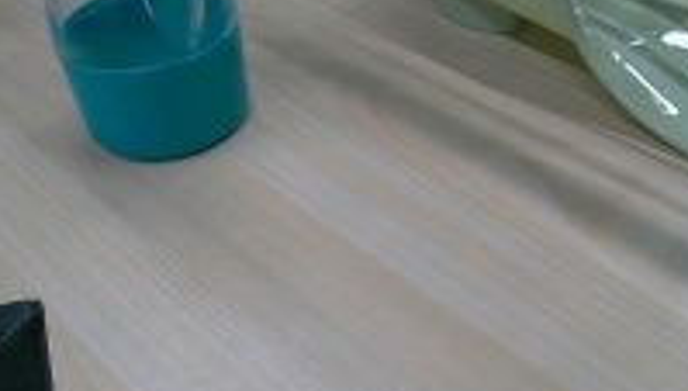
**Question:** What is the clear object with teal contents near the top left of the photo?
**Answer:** It is a transparent container partly filled with a teal substance.

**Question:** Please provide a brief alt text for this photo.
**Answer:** A close-up view of a wood-grain surface with several objects partly visible around its edges.

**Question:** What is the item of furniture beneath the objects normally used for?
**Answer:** Supporting objects or work

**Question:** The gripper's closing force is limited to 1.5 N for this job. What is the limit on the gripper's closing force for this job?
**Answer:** The gripper's closing force is limited to 1.5 N.

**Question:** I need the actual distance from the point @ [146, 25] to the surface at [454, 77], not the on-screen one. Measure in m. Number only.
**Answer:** 0.122

